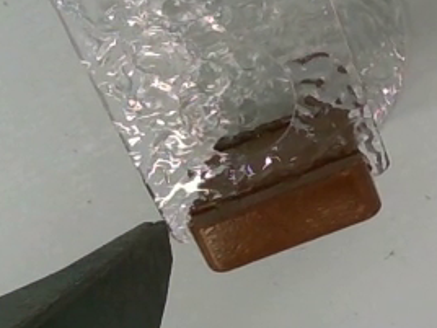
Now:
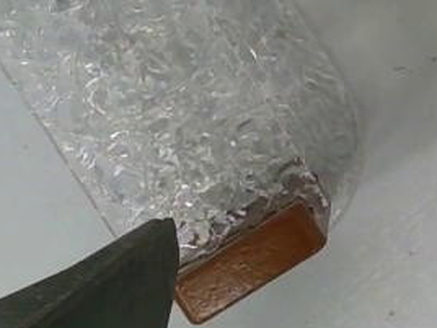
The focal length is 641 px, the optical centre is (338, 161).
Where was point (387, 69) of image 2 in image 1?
out of view
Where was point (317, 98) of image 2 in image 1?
[367, 14]
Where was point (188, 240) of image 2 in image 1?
[219, 174]
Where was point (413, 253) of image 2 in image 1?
[430, 198]
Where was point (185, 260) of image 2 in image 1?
[212, 198]
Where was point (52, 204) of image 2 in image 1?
[32, 78]
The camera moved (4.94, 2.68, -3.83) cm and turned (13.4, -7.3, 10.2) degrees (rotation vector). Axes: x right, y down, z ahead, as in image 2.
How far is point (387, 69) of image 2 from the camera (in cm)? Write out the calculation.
Same point in image 1: out of view, so can't triangulate
Estimated depth ~ 30.0 cm
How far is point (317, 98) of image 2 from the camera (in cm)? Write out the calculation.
Same point in image 1: (367, 14)
Lens distortion: small
Without the rotation = (367, 14) rotated by (-13.4, 7.3, -10.2) degrees = (435, 155)
Parallax in x = 435 - 317 = 118 px
Pixels from centre = 435 - 338 = 97 px
Depth = (focal length * move right - pixels from centre * move ahead) / parallax = (641 * 4.94 - 97 * (-3.83)) / 118 = (3166.54 - (-371.51)) / 118 = 3538.05 / 118 = 30.0 cm
